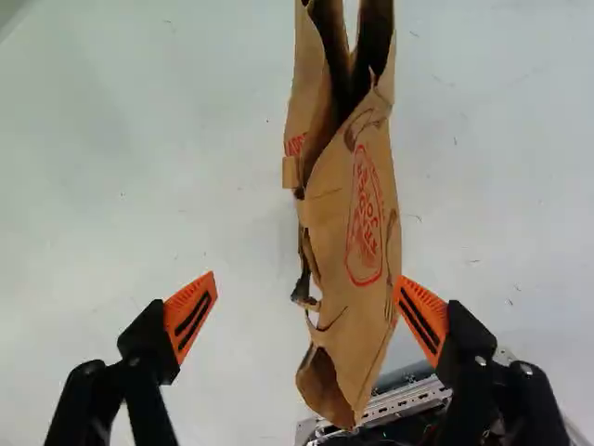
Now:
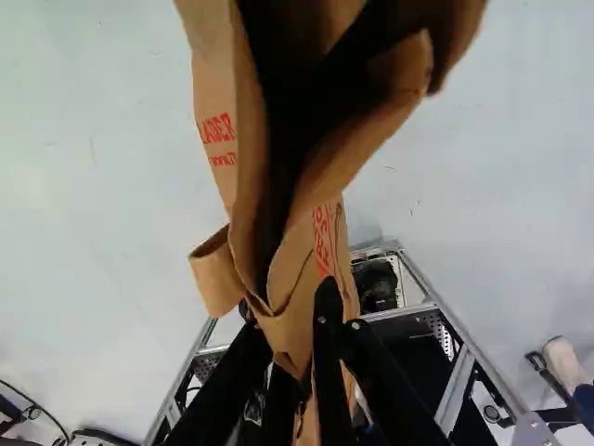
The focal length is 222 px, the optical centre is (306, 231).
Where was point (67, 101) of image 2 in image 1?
[106, 270]
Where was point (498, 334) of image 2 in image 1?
out of view
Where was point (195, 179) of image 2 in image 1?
[243, 317]
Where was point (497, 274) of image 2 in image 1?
out of view
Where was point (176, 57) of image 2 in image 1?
[204, 209]
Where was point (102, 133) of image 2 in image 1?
[144, 292]
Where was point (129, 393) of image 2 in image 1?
out of view
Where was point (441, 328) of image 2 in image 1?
out of view
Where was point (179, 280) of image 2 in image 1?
[243, 415]
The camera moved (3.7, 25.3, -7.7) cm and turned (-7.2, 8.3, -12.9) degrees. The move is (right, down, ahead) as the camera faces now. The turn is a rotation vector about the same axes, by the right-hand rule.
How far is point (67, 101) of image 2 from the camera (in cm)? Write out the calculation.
In image 1: (106, 270)
Lens distortion: too large to triangulate
Depth ≈ 56.5 cm
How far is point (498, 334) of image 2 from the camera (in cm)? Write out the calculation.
In image 1: out of view, so can't triangulate
Depth ≈ 89.9 cm
